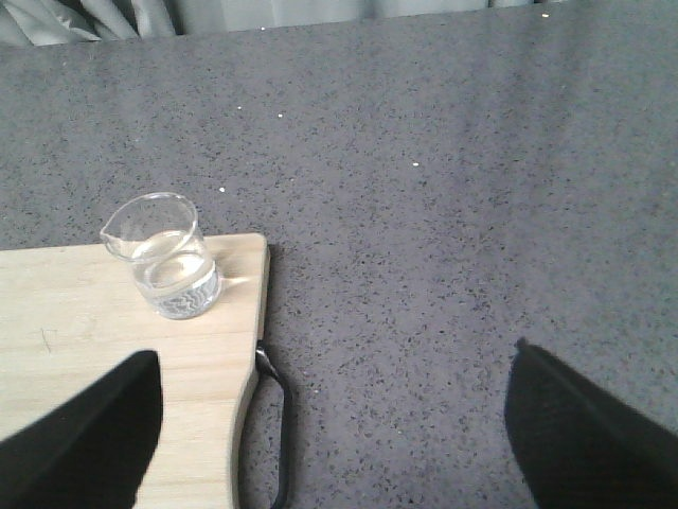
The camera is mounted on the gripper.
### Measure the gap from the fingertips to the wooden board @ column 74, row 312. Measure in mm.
258

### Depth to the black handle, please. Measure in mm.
289

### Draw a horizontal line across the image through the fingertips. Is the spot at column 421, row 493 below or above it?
Below

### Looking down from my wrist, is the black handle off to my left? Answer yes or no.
Yes

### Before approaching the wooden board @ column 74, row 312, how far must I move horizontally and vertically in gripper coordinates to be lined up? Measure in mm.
left 160, then down 80

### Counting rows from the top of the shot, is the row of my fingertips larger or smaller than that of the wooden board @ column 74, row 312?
Larger

